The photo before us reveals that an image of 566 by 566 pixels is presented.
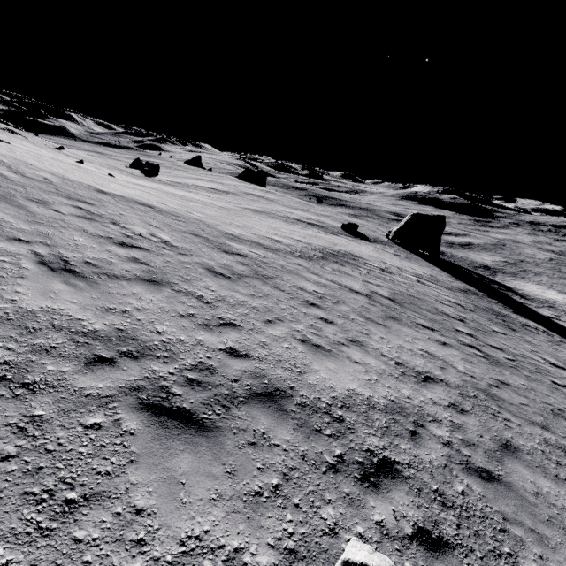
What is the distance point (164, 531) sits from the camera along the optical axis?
286cm

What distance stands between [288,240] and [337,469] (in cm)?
1750

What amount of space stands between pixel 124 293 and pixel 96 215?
530 centimetres

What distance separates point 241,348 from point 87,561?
3.86 meters

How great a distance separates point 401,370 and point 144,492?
698 centimetres

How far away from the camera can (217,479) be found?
3.52 m

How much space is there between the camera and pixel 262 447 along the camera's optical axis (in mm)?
4211

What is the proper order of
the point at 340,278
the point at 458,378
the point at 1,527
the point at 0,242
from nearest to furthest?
the point at 1,527 → the point at 0,242 → the point at 458,378 → the point at 340,278

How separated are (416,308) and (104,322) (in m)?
13.9

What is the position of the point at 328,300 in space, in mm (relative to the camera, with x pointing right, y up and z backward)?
(1778, -673, -11047)

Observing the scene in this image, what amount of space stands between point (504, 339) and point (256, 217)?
2141 centimetres

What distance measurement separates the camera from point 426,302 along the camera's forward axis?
652 inches

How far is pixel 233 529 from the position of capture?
3.13m

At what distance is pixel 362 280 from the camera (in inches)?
632

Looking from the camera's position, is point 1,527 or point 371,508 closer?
point 1,527

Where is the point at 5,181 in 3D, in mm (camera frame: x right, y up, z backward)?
(-8978, 3279, -9164)

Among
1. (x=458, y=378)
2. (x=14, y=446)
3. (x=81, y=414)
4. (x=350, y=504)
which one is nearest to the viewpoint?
(x=14, y=446)

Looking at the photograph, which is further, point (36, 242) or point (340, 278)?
point (340, 278)

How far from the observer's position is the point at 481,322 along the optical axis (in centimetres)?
1722

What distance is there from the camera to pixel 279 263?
43.0 feet

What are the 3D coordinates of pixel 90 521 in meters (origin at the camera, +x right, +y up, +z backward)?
(-1.83, -2.27, -2.69)

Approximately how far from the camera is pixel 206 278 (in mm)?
8625

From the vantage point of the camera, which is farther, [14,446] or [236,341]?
[236,341]
